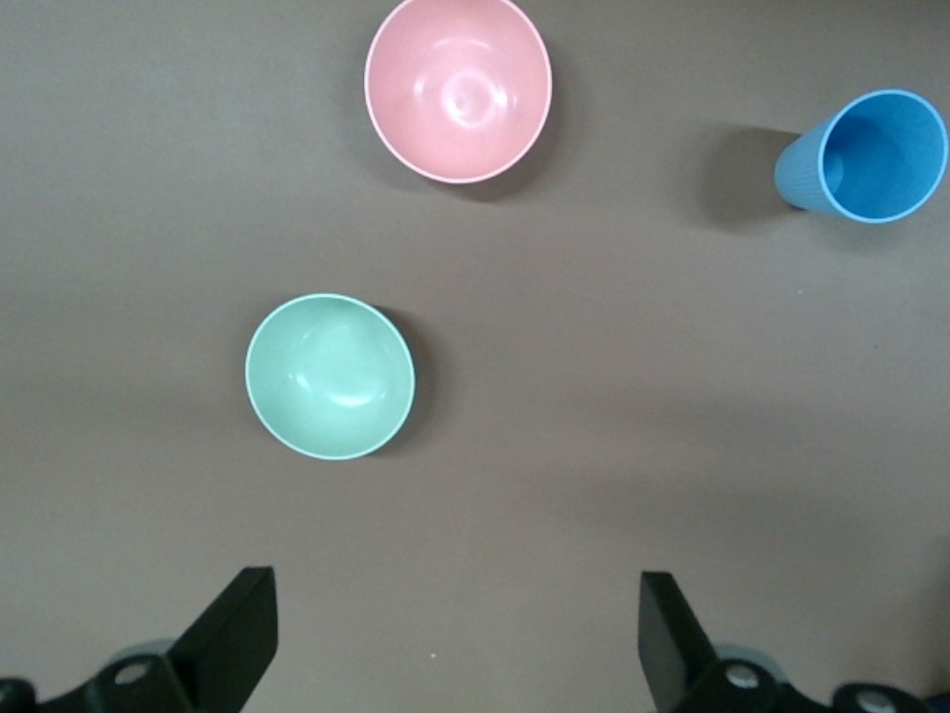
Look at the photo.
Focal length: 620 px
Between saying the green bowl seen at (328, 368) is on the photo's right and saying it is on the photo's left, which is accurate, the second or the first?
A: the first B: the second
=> B
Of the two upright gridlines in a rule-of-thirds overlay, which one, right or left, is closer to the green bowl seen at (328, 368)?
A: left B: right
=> A
